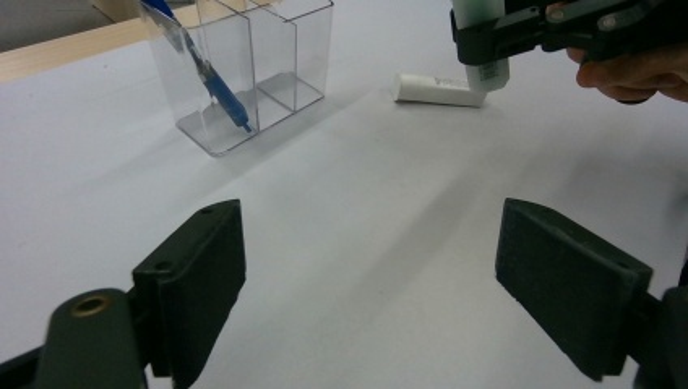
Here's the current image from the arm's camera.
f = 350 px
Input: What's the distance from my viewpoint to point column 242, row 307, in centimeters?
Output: 20.1 cm
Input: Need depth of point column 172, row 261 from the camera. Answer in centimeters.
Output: 6.7 cm
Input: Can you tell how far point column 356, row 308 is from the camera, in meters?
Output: 0.207 m
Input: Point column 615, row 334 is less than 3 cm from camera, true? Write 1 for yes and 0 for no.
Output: 0
